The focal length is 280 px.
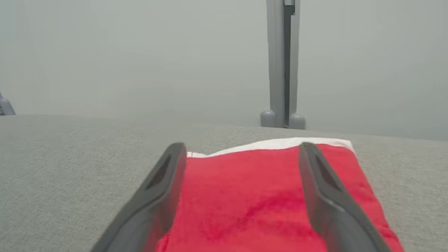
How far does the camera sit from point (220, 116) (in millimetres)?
785

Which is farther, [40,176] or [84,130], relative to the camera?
[84,130]

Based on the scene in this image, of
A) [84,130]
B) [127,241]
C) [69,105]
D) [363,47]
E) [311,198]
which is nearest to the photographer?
[127,241]

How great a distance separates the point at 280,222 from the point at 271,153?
6.6 centimetres

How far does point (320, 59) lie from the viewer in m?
0.612

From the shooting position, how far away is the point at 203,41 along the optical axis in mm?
691

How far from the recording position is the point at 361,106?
0.629 meters

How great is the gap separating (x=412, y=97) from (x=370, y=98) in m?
0.083

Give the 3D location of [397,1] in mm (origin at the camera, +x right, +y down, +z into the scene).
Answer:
(326, -236, 508)

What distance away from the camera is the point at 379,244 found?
0.066m

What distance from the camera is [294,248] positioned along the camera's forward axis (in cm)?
17.1

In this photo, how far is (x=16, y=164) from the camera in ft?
1.174

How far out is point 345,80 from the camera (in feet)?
2.015

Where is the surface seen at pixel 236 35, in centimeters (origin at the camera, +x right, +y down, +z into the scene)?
(2.8, -21.2, 65.8)

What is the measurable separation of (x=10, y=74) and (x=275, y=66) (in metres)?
0.907

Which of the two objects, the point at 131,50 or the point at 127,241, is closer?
the point at 127,241

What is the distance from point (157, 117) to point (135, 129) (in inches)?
17.06

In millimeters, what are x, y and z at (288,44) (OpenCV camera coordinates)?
(147, -188, 639)

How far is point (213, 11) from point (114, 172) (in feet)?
1.534

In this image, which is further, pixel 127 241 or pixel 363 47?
pixel 363 47

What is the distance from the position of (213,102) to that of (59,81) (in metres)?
0.524

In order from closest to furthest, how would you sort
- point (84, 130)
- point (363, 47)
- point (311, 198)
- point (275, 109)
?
1. point (311, 198)
2. point (84, 130)
3. point (363, 47)
4. point (275, 109)

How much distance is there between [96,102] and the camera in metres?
0.909
